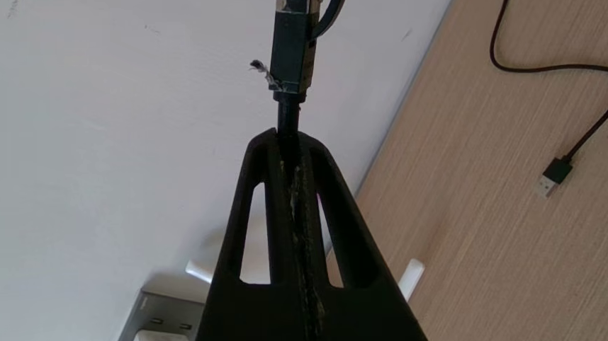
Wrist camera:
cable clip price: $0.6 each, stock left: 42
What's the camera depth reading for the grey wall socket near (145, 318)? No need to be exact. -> 44cm
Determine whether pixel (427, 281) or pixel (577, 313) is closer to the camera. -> pixel (577, 313)
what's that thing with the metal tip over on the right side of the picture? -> it's the usb plug on the end of a black cable.
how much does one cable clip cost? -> $0.6
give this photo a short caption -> black gripper near a usb cable
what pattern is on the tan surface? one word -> woodgrain
